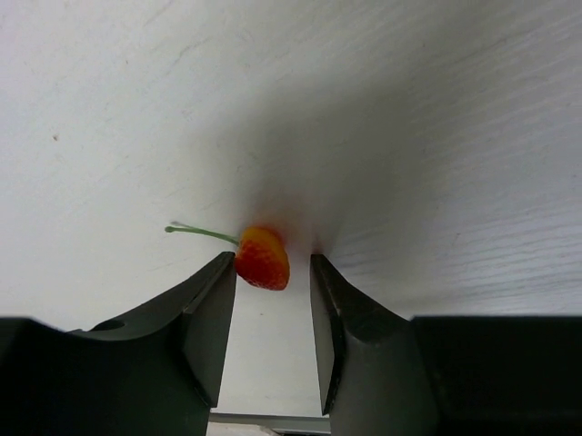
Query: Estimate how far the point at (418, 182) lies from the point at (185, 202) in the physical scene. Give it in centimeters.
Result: Roughly 8.5 cm.
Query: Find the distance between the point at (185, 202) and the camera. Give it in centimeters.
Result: Roughly 13.9 cm.
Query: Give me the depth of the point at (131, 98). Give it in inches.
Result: Roughly 4.3 in.
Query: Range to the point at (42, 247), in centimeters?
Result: Roughly 19.3 cm.
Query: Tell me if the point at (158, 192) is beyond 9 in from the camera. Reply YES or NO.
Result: NO.
